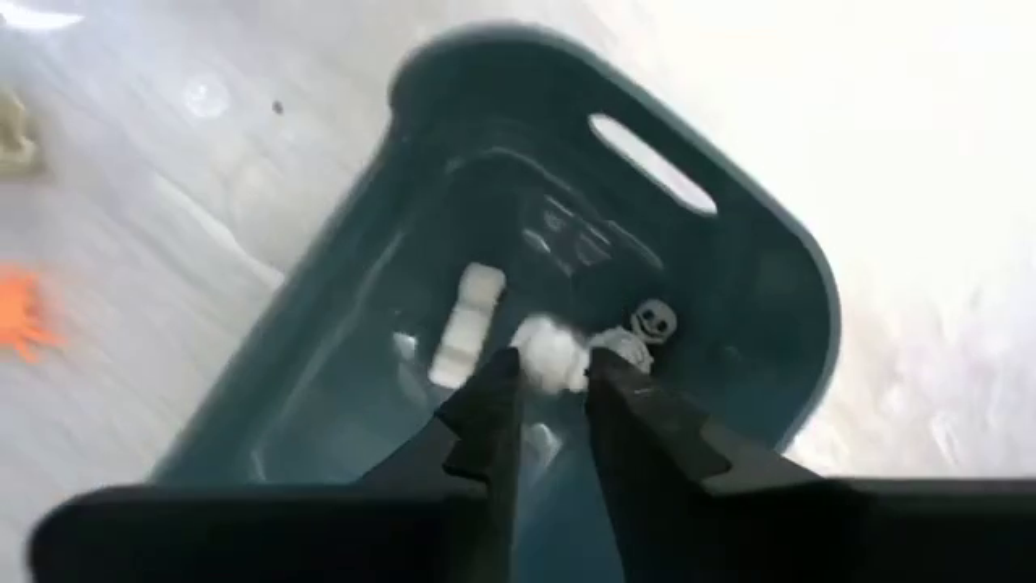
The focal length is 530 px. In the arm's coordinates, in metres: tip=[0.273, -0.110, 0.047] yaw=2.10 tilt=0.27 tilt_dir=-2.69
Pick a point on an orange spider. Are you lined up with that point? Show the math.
Orange spider: at (23, 332)
Going straight down, the gripper lands at: (545, 334)
Gap right in the picture ≈ -0.146 m
Gap up in the picture ≈ 0.001 m
Picture right, in the arm's axes = (cos(yaw), sin(yaw)) = (cos(2.10), sin(2.10)) = (-0.505, 0.863)
Picture up, in the arm's axes = (-sin(yaw), cos(yaw)) = (-0.863, -0.505)
Move = gap right × picture right + gap up × picture up = -0.146 × (-0.505, 0.863) + 0.001 × (-0.863, -0.505) = (0.073, -0.127) m
Goal = tip + move = (0.273, -0.110) + (0.073, -0.127) = (0.346, -0.237) m
Length of the move = √(0.073² + (-0.127)²) = 0.146 m
Lined up (within 0.02 m)? 0.146 ≥ 0.02, so no
